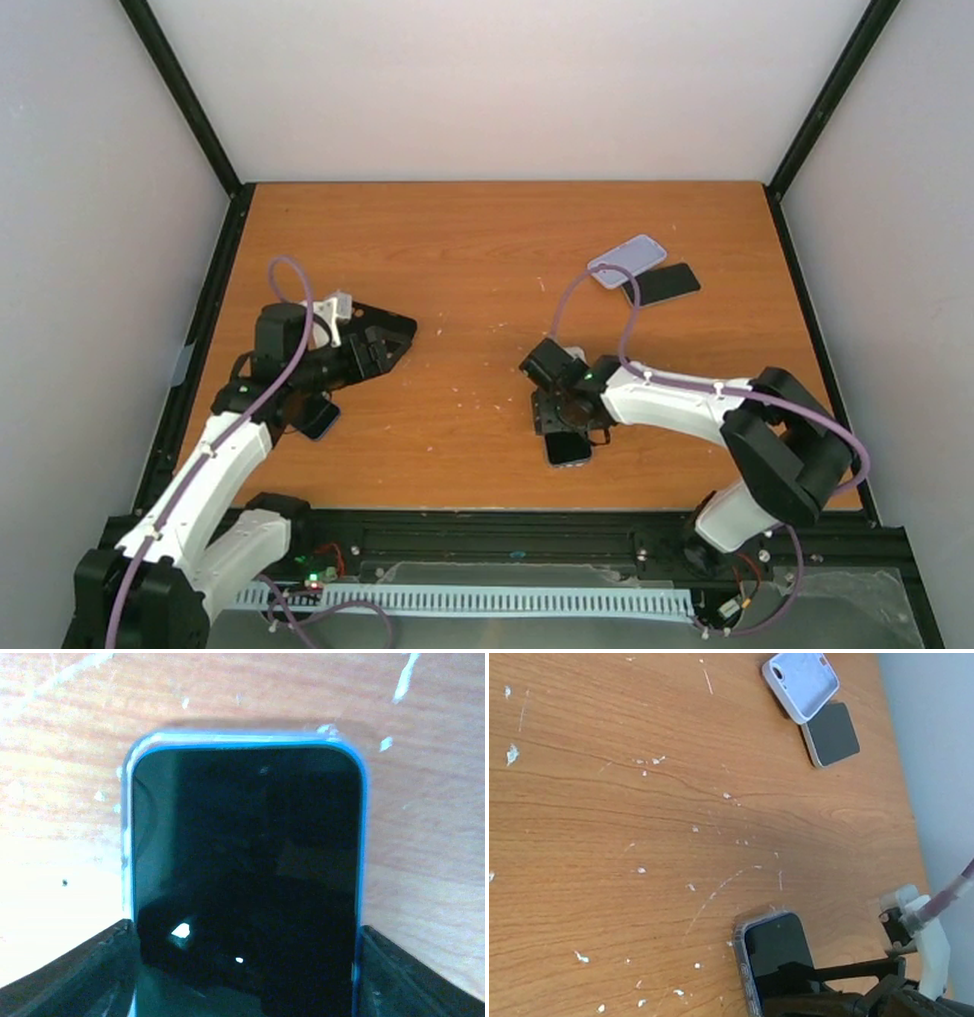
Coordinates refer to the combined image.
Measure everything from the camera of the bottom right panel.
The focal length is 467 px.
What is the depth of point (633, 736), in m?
0.331
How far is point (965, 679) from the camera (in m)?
0.732
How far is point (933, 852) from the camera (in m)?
0.750
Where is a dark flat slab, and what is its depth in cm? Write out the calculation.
Location: (831, 734)
Endpoints: (820, 708), (838, 760)
Size in the image = sqrt((838 - 820)**2 + (760 - 708)**2) = 55 px
Physical size ~ 6.5 cm
Depth = focal length * physical size / size in the image = 467 * 6.5 / 55 = 55.2 cm
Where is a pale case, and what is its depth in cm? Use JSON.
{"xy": [803, 677], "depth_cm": 53.7}
